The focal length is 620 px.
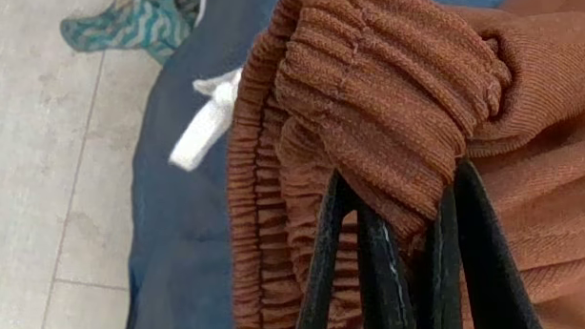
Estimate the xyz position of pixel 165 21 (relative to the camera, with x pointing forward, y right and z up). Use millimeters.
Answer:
(850, -167, 189)

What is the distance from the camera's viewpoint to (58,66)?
2.688 feet

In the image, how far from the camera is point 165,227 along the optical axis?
0.373m

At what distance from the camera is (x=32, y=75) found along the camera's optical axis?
80.8 centimetres

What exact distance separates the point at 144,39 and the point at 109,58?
0.170ft

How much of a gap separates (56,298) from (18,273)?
0.179 feet

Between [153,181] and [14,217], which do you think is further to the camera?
[14,217]

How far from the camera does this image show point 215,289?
315mm

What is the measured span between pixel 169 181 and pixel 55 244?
1.581ft

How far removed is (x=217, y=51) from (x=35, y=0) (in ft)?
1.791

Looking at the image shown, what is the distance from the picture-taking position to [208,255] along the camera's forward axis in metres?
0.327

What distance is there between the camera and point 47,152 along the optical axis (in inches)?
31.74

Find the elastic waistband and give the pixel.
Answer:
(364, 87)

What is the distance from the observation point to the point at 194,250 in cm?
33.6

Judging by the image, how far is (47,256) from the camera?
795 mm

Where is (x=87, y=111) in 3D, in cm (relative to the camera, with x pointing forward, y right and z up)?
(82.6, -26.2, 6.8)
